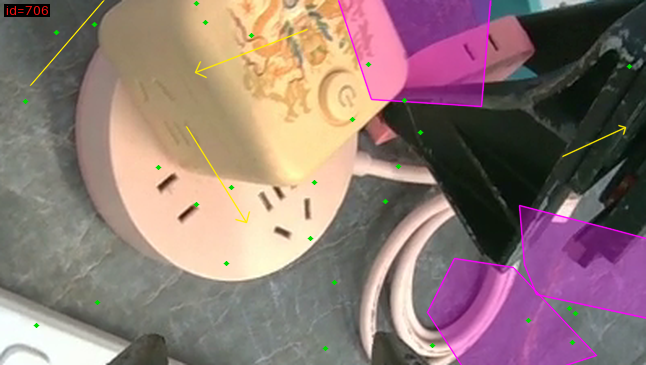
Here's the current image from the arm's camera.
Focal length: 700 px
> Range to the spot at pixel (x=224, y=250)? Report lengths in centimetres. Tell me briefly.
About 23.9 cm from the camera.
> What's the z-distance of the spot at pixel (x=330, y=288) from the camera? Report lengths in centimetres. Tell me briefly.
Roughly 31.0 cm from the viewpoint.
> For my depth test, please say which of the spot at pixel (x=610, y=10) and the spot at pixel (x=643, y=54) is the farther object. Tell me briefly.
The spot at pixel (x=610, y=10) sits farther back.
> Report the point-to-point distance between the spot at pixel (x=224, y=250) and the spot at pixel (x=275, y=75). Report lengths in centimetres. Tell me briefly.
I get 8.4 cm.
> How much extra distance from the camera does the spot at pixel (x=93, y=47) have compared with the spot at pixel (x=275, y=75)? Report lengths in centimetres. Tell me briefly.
5.9 cm, approximately.
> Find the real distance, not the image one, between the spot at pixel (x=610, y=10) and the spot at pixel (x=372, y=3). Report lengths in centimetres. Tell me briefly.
They're about 11.4 cm apart.
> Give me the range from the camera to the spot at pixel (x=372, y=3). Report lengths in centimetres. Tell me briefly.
It's roughly 19.1 cm from the lens.
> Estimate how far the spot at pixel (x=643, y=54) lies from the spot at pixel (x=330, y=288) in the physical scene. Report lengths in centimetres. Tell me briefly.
roughly 16.8 cm
